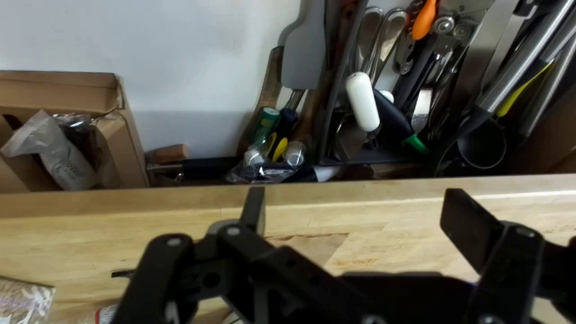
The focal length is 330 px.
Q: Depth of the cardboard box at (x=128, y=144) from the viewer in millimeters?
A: Maybe 420 millimeters.
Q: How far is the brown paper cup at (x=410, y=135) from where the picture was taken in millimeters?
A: I can't spot any brown paper cup.
